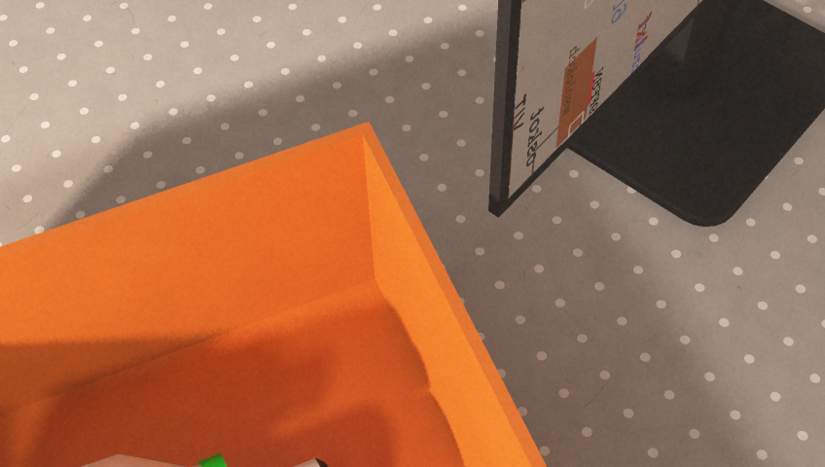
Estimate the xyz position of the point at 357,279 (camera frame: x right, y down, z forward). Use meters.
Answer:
(-0.039, 0.033, 0.915)

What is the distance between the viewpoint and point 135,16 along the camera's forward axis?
3.527ft

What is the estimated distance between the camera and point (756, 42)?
3.382 feet

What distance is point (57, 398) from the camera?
0.876 m

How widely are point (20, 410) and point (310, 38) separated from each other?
1.248 feet

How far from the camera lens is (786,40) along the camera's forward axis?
1.031m

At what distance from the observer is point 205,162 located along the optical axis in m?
0.988

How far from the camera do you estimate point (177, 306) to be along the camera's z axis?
0.852 metres

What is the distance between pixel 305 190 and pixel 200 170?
202 mm

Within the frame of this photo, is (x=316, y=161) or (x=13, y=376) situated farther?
(x=13, y=376)

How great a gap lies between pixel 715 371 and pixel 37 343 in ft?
1.474

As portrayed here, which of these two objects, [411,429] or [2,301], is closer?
[2,301]

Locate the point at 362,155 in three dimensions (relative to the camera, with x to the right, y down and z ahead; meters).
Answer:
(-0.031, -0.049, 0.802)

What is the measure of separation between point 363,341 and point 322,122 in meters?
0.201

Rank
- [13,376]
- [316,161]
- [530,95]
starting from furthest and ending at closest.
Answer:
[13,376] → [316,161] → [530,95]

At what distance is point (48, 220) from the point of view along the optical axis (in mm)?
961

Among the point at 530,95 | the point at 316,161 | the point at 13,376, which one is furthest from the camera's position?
the point at 13,376

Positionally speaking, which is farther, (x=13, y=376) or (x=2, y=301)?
(x=13, y=376)

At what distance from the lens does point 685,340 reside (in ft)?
2.932

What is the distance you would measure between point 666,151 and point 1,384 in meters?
0.504

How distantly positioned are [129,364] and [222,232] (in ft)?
0.460

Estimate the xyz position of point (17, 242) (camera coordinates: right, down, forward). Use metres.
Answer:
(-0.228, 0.005, 0.746)

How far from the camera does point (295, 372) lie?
2.897ft
